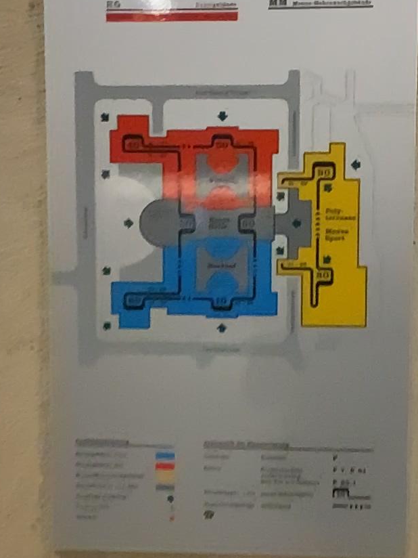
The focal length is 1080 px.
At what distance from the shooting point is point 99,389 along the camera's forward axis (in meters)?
1.27

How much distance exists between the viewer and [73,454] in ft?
4.18

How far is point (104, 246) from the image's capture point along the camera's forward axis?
1.25 meters

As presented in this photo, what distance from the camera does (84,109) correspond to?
1.25 m

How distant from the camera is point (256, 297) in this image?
124 centimetres

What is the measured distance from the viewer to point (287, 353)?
124cm

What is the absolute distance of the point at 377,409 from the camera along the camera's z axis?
48.2 inches

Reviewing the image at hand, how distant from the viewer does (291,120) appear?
122cm

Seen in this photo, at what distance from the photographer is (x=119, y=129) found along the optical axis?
1.24 meters

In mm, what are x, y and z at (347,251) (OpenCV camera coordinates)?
(157, -31, 1219)
